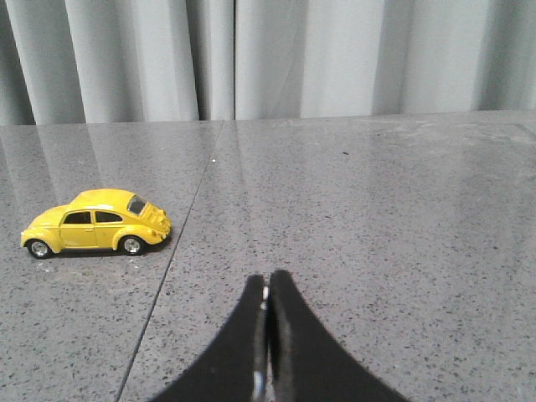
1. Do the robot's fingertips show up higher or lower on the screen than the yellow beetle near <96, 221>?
Lower.
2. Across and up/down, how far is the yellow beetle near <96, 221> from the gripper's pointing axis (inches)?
5.1 in to the left, then 2.2 in down.
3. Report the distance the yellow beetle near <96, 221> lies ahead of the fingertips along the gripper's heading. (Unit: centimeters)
17.9 cm.
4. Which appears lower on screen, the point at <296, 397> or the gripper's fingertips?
The point at <296, 397>.
